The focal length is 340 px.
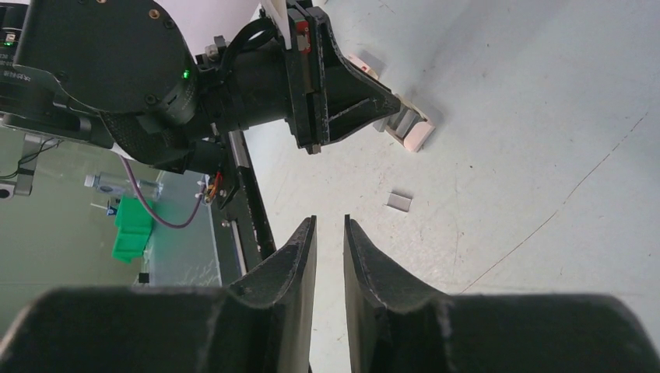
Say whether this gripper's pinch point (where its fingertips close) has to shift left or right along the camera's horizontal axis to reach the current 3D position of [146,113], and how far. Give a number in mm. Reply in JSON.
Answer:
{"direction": "left", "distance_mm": 87}

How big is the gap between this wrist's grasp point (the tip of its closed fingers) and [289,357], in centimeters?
9.0

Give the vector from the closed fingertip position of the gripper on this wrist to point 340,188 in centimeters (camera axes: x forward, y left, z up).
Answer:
(23.2, -1.0, 1.5)

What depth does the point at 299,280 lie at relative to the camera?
0.265 feet

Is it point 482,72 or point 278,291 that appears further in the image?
point 482,72

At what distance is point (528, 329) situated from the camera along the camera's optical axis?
3.1cm

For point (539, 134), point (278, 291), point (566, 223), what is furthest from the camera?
point (539, 134)

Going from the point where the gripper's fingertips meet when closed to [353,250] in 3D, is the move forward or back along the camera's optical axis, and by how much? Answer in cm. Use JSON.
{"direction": "back", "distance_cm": 4.7}

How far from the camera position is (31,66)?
0.448 feet

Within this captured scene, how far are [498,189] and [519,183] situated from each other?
15 mm

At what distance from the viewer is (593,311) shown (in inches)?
1.28

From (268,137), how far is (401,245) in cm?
31.4

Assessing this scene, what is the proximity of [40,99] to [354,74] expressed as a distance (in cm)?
20.0

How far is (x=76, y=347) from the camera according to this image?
1.18 inches

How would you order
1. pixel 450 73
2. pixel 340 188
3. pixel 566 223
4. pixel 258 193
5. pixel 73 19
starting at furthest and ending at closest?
1. pixel 258 193
2. pixel 340 188
3. pixel 450 73
4. pixel 566 223
5. pixel 73 19

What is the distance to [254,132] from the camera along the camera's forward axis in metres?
0.58

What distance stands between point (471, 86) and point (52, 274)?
1.81m

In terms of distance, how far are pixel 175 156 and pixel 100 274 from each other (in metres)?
1.66

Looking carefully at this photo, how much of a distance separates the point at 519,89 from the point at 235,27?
0.70m

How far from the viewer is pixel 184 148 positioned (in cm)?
23.6

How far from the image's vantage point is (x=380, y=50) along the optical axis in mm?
376

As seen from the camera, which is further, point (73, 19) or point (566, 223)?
point (566, 223)

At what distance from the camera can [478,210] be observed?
25.6 centimetres

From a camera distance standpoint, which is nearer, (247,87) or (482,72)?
(247,87)

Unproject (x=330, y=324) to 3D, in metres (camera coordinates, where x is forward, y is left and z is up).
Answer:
(0.351, 0.003, -0.145)

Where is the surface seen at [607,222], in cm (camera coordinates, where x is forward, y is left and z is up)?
(19.6, -16.2, -2.1)

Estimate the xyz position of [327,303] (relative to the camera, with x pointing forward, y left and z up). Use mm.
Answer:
(360, 6, -126)
